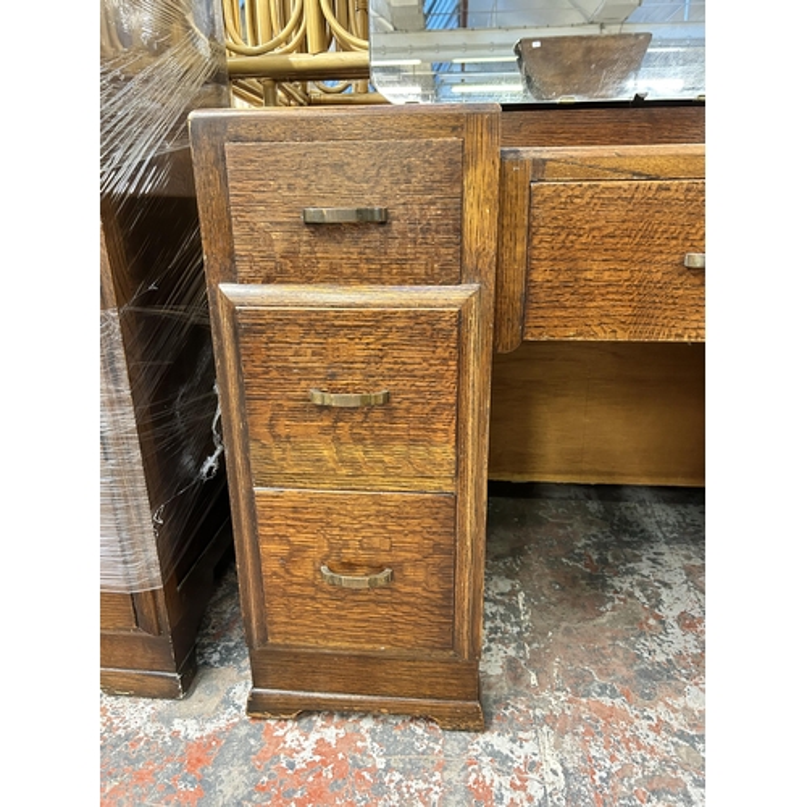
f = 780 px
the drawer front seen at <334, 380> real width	25.7 cm
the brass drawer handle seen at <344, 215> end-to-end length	8.8 cm
